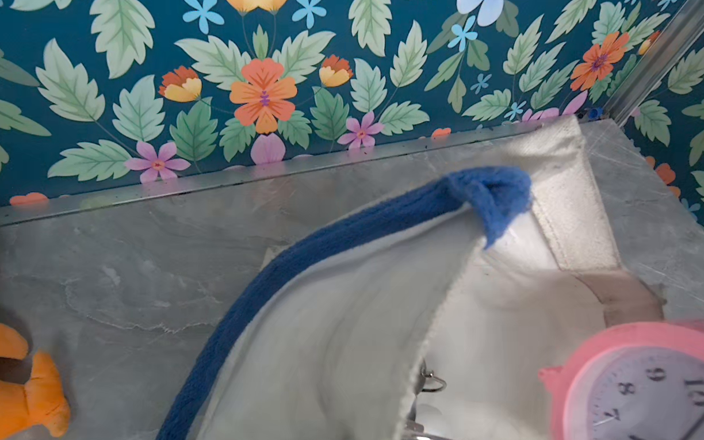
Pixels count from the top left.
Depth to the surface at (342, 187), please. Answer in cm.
About 48.3 centimetres from the camera.
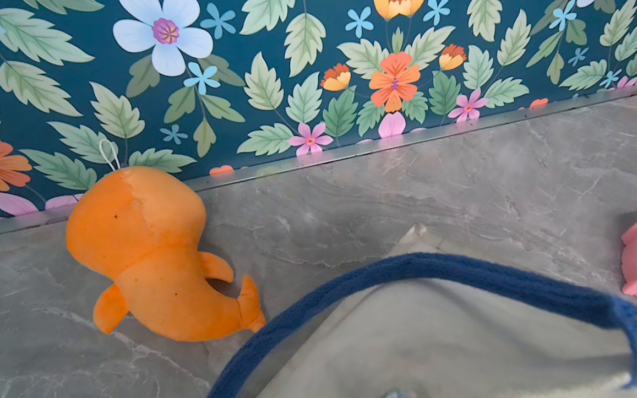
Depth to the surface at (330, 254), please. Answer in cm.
About 44.3 centimetres from the camera.
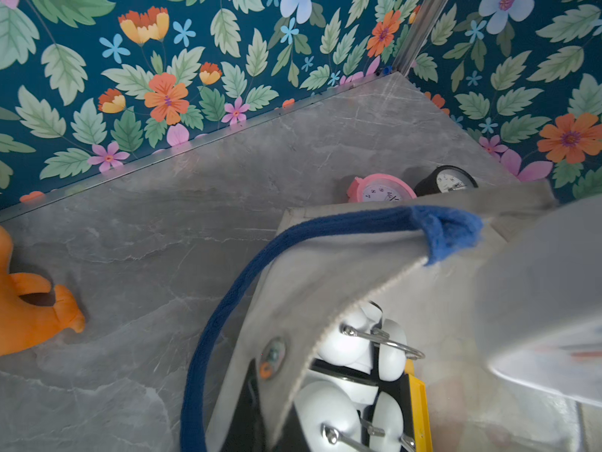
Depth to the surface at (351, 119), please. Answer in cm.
About 56.7 centimetres from the camera.
